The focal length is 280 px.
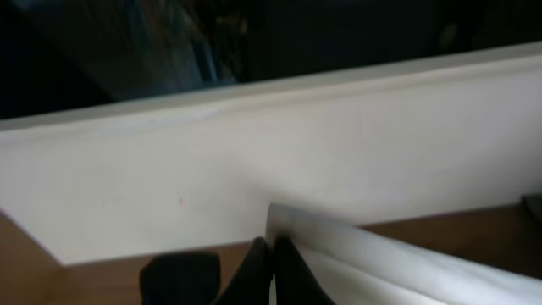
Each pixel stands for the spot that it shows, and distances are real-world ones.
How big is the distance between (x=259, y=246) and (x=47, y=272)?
79.1cm

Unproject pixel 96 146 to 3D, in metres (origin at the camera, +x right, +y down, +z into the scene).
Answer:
(-0.308, -0.012, 0.475)

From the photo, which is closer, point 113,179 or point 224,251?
point 113,179

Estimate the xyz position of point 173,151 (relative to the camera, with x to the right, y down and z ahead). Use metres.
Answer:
(-0.180, -0.003, 0.494)

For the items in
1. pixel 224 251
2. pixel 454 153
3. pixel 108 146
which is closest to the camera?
pixel 108 146

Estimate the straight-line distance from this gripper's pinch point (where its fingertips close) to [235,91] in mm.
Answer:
397

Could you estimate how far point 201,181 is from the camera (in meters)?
0.542

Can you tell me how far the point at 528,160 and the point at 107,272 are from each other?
3.200 feet

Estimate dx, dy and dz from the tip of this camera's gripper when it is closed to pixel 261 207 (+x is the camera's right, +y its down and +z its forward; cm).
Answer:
(-2.5, 8.4, 50.5)

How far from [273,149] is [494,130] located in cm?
42.4

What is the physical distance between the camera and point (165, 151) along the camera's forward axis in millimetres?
493

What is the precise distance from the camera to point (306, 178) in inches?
21.92

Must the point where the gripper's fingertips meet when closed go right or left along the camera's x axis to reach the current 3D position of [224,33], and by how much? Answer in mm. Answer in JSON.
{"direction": "left", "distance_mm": 75}

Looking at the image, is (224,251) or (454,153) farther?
(224,251)

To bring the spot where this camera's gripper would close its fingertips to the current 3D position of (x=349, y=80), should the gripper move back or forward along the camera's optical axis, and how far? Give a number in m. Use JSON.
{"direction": "forward", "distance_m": 0.357}

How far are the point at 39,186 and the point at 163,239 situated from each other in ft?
0.869

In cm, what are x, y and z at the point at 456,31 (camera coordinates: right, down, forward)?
(30.7, -20.3, 45.7)

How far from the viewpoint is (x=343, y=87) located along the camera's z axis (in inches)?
17.74

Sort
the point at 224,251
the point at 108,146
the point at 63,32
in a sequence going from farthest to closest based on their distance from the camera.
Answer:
the point at 224,251 > the point at 108,146 > the point at 63,32

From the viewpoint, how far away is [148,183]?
1.756 feet

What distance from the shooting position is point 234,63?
459 millimetres

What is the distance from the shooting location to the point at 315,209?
618mm

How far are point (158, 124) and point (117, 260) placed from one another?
423 millimetres

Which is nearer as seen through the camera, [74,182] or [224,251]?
[74,182]

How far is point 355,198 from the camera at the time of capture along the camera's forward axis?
0.605 meters

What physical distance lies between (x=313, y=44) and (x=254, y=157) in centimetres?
22.2

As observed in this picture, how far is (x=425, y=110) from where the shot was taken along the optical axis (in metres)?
0.481
